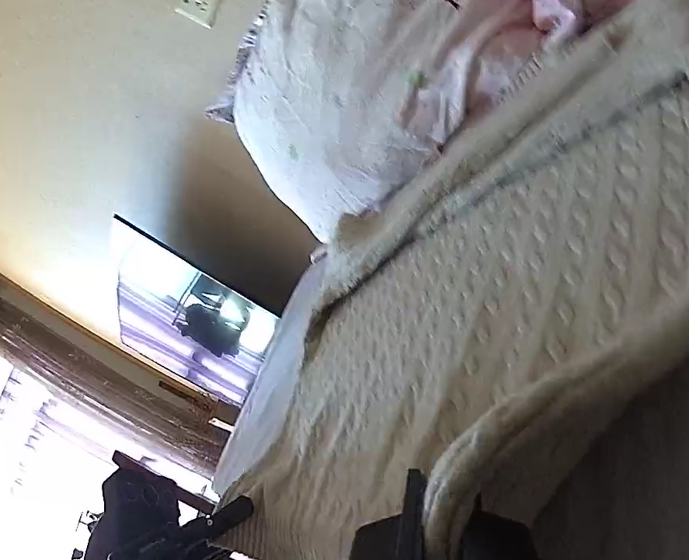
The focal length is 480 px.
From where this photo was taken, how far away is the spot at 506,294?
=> It's 9.2 in away.
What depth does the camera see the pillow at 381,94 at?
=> 21.0 in, roughly.
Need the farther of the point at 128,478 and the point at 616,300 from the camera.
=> The point at 128,478 is more distant.
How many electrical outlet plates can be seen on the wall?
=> One outlet plate
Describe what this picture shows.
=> A tilted view of a bed with a cream cable-knit blanket and a pale patterned pillow, beside a wall with a shiny reflective panel and a bright curtained window, with black gripper parts at the bottom edge.
